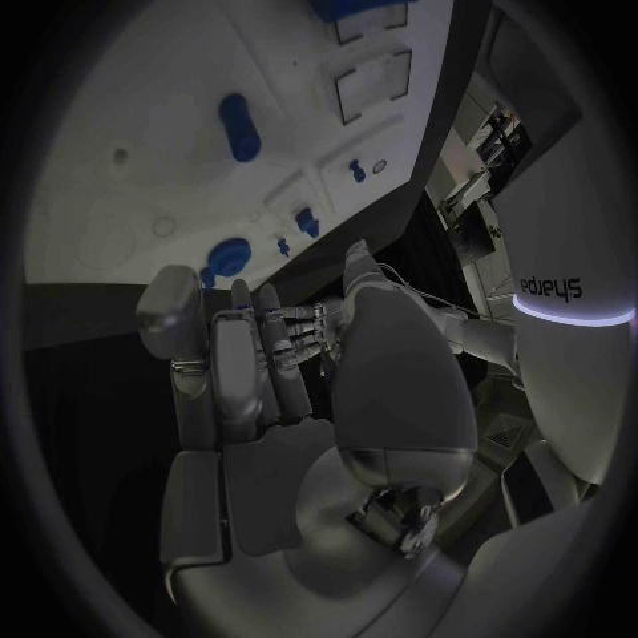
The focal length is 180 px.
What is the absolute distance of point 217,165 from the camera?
0.360ft

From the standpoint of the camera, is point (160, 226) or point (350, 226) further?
point (350, 226)

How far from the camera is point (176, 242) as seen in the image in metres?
0.15

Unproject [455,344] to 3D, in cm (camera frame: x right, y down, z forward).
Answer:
(46.1, 6.9, 47.6)

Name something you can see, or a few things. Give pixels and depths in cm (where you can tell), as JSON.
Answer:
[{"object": "gear", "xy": [227, 257], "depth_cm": 20.4}, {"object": "board", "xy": [148, 93]}]

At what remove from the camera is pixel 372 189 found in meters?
0.25

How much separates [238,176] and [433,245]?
4.592 feet

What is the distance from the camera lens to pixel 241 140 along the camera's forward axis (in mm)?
68

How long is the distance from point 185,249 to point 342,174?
19.5cm

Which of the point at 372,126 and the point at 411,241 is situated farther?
the point at 411,241

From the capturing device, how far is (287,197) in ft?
0.62

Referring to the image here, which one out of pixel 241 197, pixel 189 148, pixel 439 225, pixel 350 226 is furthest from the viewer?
pixel 439 225

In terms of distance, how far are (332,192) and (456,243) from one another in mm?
1465

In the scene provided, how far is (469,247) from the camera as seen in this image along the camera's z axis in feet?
3.48

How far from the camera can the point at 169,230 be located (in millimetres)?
130

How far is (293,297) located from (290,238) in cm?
32.5

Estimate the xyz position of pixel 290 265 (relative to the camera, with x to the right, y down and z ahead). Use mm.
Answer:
(-49, -90, 371)

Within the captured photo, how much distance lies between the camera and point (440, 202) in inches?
41.21
